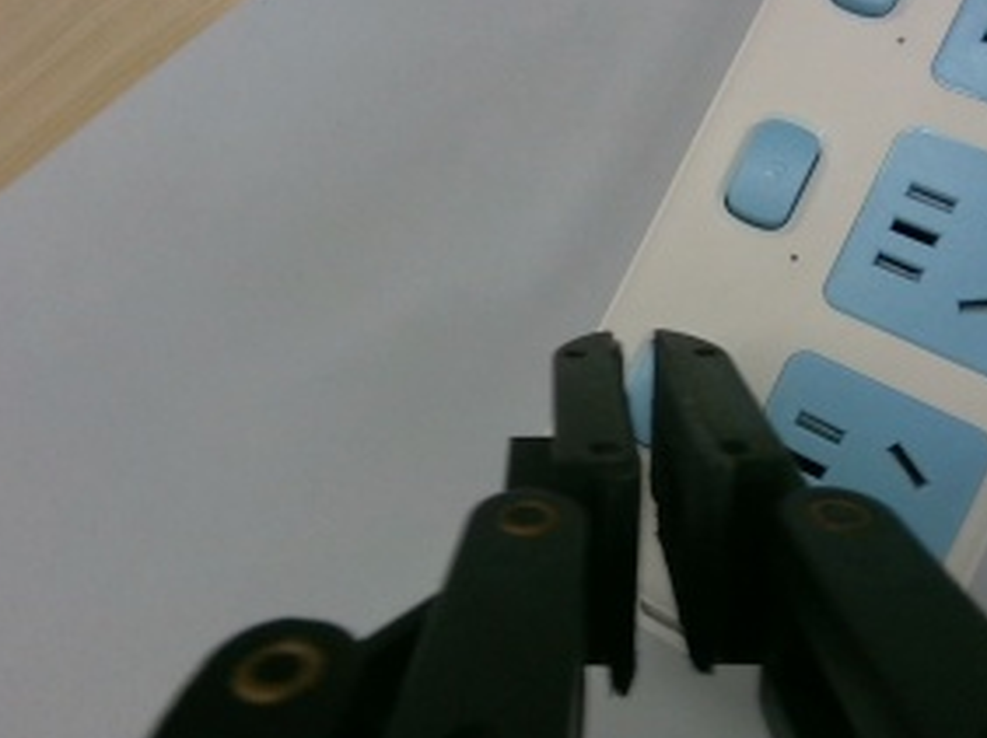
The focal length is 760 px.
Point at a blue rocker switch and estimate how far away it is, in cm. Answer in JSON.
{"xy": [782, 152], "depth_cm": 12.9}
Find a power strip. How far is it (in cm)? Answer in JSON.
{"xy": [890, 232], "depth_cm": 12.4}
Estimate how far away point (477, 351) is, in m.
0.168
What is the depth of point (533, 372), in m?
0.165
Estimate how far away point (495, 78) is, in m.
0.178
